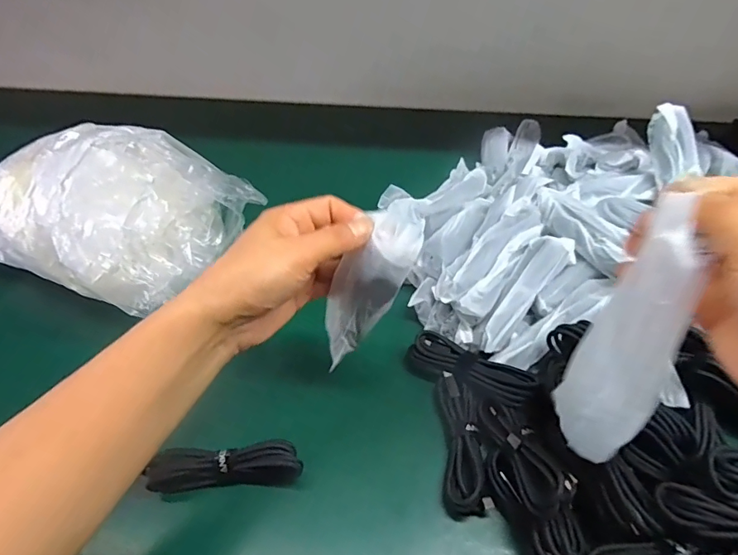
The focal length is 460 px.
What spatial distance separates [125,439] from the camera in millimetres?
242

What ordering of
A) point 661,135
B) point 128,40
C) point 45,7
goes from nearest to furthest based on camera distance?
point 661,135
point 45,7
point 128,40

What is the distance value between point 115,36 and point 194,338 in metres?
0.96

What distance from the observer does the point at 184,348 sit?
0.823 feet

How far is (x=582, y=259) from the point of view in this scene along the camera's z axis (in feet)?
1.34

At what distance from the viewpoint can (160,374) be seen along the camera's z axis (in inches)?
9.69

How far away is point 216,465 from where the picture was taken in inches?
12.97

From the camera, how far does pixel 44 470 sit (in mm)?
218

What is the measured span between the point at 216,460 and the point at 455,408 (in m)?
0.18

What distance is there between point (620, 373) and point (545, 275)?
15.3 cm

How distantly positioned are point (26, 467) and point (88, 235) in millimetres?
193

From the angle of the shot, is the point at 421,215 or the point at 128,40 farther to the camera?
the point at 128,40

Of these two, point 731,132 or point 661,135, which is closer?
point 661,135

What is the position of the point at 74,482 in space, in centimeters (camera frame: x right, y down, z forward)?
(-14.8, 10.3, 22.7)

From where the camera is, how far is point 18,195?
15.70 inches

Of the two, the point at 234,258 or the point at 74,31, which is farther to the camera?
the point at 74,31

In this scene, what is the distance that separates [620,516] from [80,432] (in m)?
0.31

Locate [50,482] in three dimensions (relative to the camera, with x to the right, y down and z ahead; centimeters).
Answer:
(-15.5, 10.0, 22.0)

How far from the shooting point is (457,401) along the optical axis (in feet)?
1.20

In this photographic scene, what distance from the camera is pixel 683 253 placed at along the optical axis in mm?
220

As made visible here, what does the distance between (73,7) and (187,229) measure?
696 mm

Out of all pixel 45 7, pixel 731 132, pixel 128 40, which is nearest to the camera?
pixel 731 132

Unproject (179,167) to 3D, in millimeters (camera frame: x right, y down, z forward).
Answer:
(-144, -82, 358)
